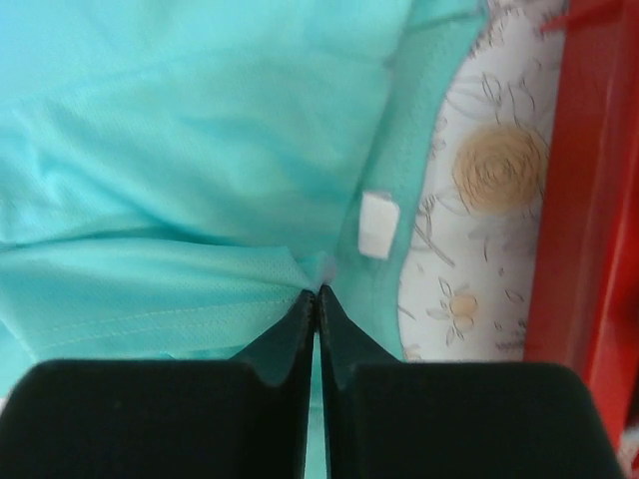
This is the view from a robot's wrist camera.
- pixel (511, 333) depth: 195 millimetres
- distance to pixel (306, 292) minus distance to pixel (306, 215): -39 millimetres
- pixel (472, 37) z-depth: 153 millimetres
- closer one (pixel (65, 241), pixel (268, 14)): pixel (268, 14)
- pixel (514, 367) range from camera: 34 millimetres
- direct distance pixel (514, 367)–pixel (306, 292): 104 millimetres
